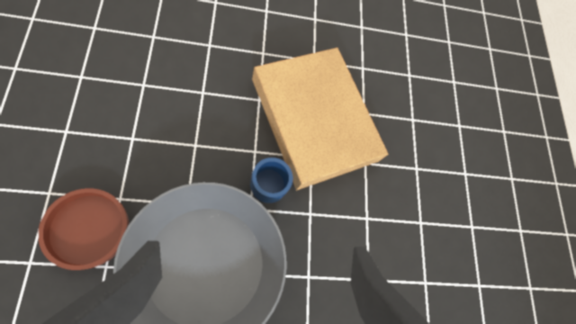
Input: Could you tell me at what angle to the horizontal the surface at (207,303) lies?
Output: approx. 0 degrees
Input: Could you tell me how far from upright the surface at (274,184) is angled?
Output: approx. 90 degrees
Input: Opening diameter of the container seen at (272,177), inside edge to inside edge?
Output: approx. 2.9 centimetres
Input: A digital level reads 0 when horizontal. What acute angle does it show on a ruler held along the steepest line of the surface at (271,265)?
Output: approx. 63 degrees
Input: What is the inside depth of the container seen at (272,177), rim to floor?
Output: approx. 2.4 centimetres
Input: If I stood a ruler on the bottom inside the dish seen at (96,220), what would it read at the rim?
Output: approx. 0.9 centimetres
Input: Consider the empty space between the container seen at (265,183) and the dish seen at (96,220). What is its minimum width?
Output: approx. 10.6 centimetres
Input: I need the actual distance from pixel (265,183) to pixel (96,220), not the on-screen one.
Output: approx. 14.5 centimetres
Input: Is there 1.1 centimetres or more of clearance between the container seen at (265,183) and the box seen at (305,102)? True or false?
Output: false
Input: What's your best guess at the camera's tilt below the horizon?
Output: approx. 69 degrees
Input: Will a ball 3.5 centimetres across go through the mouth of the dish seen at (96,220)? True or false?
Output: true
